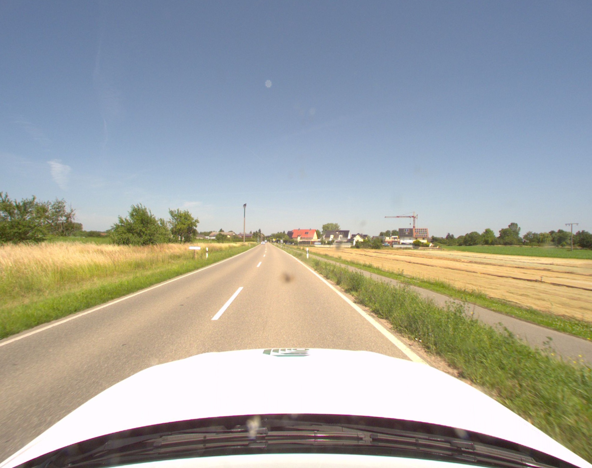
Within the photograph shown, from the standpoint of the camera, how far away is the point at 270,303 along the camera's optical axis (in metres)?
6.96

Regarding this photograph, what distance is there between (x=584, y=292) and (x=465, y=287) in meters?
6.16

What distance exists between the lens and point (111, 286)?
8789 millimetres

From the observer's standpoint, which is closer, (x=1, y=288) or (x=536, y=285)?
(x=1, y=288)

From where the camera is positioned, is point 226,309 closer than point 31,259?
Yes

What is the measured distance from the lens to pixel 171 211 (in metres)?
41.4

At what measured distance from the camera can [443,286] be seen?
552 inches

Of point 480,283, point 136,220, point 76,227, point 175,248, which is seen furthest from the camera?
point 76,227

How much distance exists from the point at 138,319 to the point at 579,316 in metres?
12.9

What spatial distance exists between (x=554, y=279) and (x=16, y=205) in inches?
1532

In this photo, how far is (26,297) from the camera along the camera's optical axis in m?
7.94

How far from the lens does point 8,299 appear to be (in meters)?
7.63

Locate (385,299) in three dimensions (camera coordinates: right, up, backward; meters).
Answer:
(1.95, -1.43, -6.37)

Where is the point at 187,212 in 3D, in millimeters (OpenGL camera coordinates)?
(-15831, 3005, -40461)

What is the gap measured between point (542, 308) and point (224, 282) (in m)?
11.8

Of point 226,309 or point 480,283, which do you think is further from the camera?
point 480,283

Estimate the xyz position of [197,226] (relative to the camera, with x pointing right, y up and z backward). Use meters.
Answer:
(-14.02, 0.99, -39.17)

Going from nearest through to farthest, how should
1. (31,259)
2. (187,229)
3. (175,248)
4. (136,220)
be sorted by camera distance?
(31,259), (175,248), (136,220), (187,229)

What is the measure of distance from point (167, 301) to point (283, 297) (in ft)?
9.94

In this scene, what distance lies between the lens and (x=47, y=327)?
5004 mm

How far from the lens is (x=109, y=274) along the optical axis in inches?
510

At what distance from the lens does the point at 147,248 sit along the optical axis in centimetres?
2633

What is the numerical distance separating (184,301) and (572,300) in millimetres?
15669
